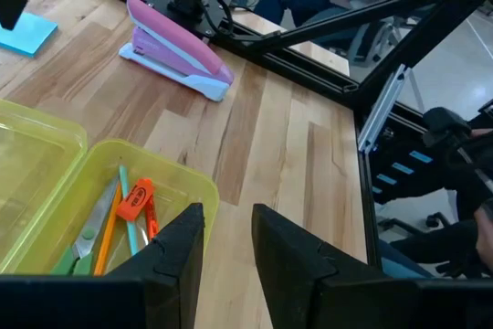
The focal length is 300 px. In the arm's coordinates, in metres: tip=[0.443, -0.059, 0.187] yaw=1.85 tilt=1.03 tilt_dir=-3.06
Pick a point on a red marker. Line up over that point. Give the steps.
Red marker: at (152, 219)
Going straight down, the gripper lands at: (148, 318)
Gap right in the picture ≈ -0.009 m
Gap up in the picture ≈ 0.090 m
Picture right, in the arm's axes = (cos(yaw), sin(yaw)) = (cos(1.85), sin(1.85)) = (-0.276, 0.961)
Picture up, in the arm's axes = (-sin(yaw), cos(yaw)) = (-0.961, -0.276)
Move = gap right × picture right + gap up × picture up = -0.009 × (-0.276, 0.961) + 0.090 × (-0.961, -0.276) = (-0.084, -0.033) m
New position = tip + move = (0.443, -0.059) + (-0.084, -0.033) = (0.359, -0.092) m
Length of the move = √((-0.084)² + (-0.033)²) = 0.090 m
Lined up before moving (within 0.02 m)? 0.090 ≥ 0.02, so no
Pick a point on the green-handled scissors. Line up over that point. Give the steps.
Green-handled scissors: at (85, 242)
Going straight down, the gripper lands at: (148, 318)
Gap right in the picture ≈ -0.066 m
Gap up in the picture ≈ 0.059 m
Picture right, in the arm's axes = (cos(yaw), sin(yaw)) = (cos(1.85), sin(1.85)) = (-0.276, 0.961)
Picture up, in the arm's axes = (-sin(yaw), cos(yaw)) = (-0.961, -0.276)
Move = gap right × picture right + gap up × picture up = -0.066 × (-0.276, 0.961) + 0.059 × (-0.961, -0.276) = (-0.038, -0.080) m
New position = tip + move = (0.443, -0.059) + (-0.038, -0.080) = (0.405, -0.139) m
Length of the move = √((-0.038)² + (-0.080)²) = 0.089 m
Lined up before moving (within 0.02 m)? 0.089 ≥ 0.02, so no
